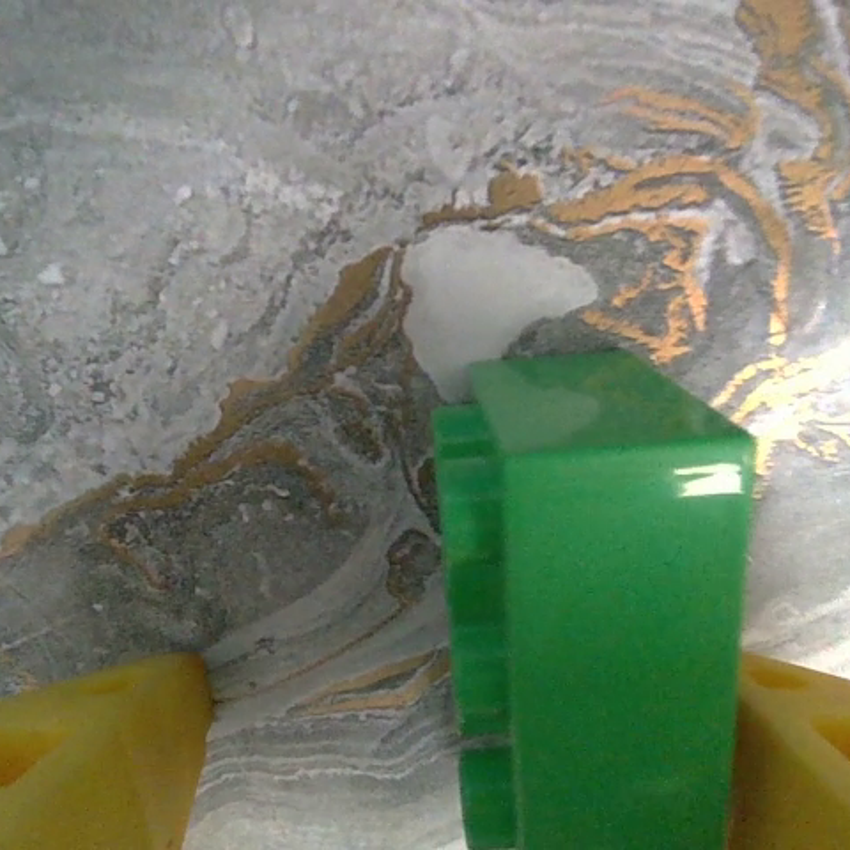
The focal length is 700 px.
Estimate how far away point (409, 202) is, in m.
0.07
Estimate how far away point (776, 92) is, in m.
0.07
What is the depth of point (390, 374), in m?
0.08
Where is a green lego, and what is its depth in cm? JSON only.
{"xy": [595, 486], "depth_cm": 5.7}
